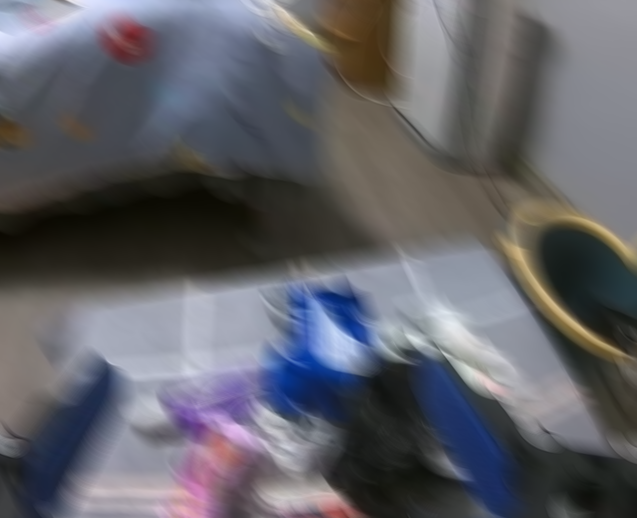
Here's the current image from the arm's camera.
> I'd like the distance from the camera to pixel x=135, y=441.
27.1 cm
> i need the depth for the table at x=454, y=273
43.5 cm
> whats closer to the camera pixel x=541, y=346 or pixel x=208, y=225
Pixel x=541, y=346
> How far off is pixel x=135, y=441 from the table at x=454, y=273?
38.8 cm
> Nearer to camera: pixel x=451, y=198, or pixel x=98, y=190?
Pixel x=98, y=190
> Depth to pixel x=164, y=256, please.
76.1 cm
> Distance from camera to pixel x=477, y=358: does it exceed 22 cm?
Yes
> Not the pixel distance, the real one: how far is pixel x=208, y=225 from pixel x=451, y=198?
64.6 cm
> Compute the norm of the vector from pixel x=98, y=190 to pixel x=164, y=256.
20.5 cm
